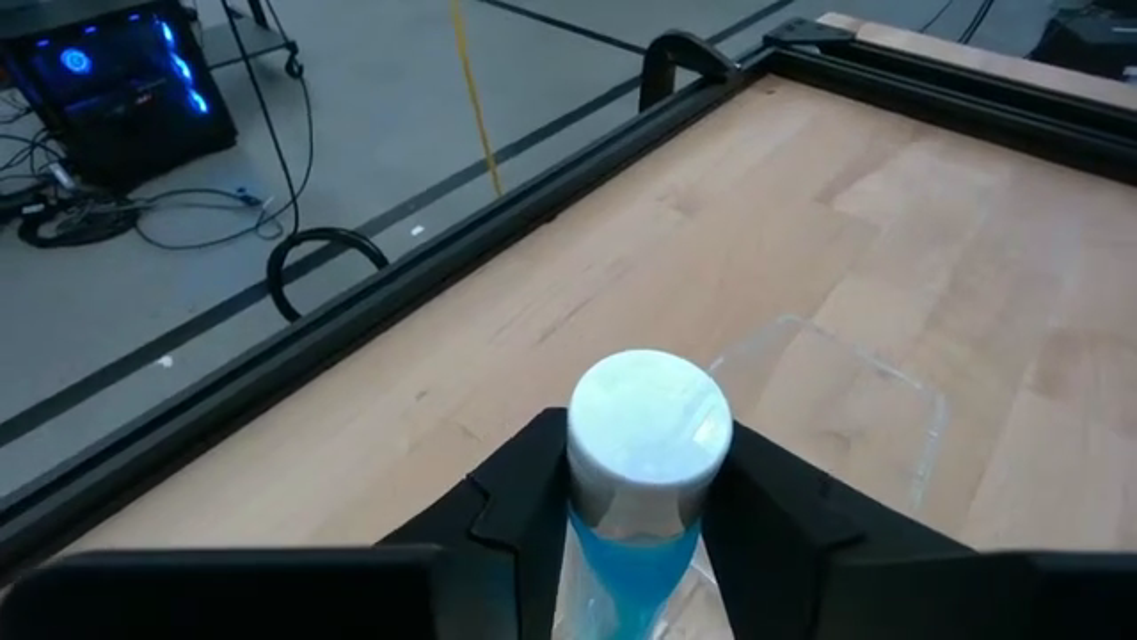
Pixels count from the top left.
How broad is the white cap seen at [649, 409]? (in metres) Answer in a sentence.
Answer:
Measured across, the white cap seen at [649, 409] comes to 0.024 m.
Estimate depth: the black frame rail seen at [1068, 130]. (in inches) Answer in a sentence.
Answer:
The depth of the black frame rail seen at [1068, 130] is 15.5 in.
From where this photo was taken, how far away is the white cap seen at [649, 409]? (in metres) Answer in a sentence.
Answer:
The estimated depth of the white cap seen at [649, 409] from the camera is 0.086 m.
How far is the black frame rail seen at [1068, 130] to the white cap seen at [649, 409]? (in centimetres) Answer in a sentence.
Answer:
The direct distance between the black frame rail seen at [1068, 130] and the white cap seen at [649, 409] works out to 47.4 cm.
